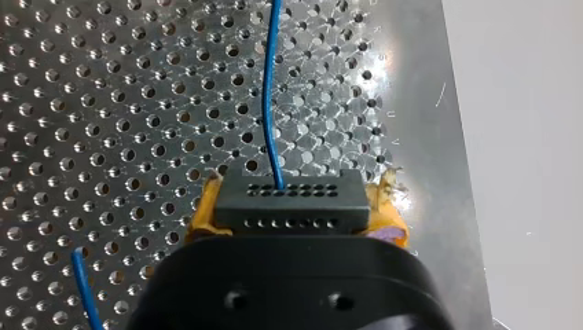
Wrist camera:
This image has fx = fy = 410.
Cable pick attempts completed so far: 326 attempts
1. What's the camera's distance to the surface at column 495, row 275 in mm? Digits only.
306
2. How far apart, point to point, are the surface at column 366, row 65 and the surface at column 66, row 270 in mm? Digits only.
247
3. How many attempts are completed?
So far, 326 attempts have been completed.
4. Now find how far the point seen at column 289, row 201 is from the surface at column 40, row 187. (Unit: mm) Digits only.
228
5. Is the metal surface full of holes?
Yes, the metal surface has many holes in it.
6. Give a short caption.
Gripper over perforated metal with blue cables
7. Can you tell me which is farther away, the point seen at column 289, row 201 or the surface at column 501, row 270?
surface at column 501, row 270
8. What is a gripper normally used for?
Grasping and holding objects
